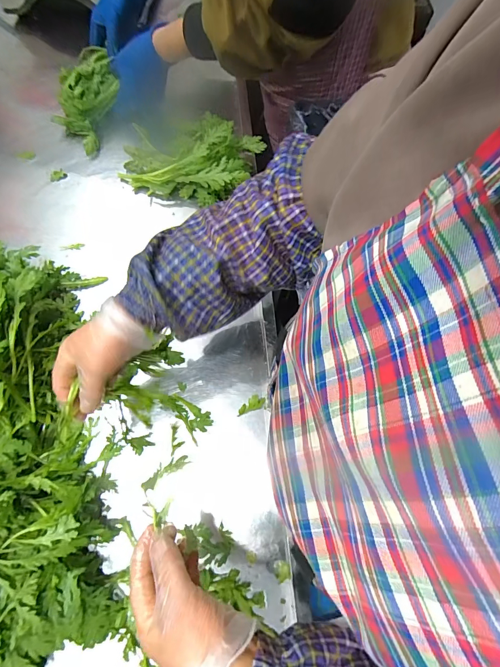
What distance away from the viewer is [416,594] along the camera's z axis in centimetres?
14.8

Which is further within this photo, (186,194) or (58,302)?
(186,194)

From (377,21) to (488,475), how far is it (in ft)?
2.13

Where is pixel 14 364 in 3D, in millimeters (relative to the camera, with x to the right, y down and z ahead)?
(-267, 36, 381)

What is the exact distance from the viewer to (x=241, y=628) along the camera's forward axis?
26.0 centimetres

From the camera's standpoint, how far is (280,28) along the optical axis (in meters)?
0.39

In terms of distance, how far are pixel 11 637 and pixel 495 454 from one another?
0.46 metres

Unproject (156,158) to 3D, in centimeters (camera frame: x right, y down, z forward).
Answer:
(-16.2, -30.2, 57.8)

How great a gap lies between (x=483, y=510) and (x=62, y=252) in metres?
0.59

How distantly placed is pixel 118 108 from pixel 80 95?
0.217 ft

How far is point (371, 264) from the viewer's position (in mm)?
178

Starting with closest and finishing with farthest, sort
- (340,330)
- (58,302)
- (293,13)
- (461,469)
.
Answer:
(461,469), (340,330), (293,13), (58,302)

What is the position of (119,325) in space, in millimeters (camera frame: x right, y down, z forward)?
(-120, -8, 309)

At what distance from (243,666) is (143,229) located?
586 mm

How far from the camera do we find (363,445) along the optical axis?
0.541ft

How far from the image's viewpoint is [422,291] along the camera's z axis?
156 millimetres

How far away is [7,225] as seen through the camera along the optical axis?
1.776 feet

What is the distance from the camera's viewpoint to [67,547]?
0.35m

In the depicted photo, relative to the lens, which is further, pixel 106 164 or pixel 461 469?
pixel 106 164

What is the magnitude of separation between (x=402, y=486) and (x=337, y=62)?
24.63 inches

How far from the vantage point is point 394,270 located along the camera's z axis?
16.4 centimetres

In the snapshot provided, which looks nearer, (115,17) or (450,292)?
(450,292)

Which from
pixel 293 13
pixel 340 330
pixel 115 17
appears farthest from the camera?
pixel 115 17
